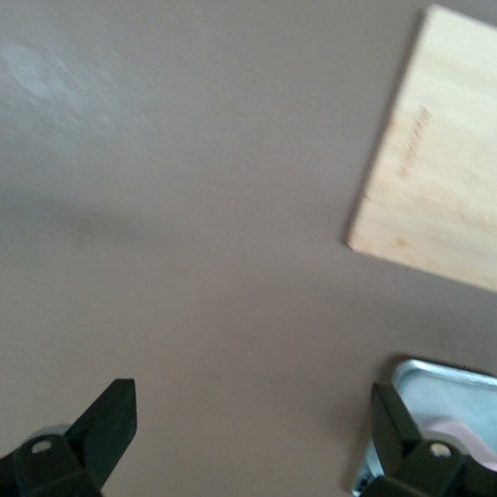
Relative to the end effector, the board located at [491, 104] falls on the right.
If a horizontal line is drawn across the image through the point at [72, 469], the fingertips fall above it.
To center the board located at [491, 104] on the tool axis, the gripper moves 22.0 centimetres right and 18.9 centimetres up.
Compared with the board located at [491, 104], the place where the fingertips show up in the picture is lower.
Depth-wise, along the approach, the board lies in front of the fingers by 25.0 centimetres.
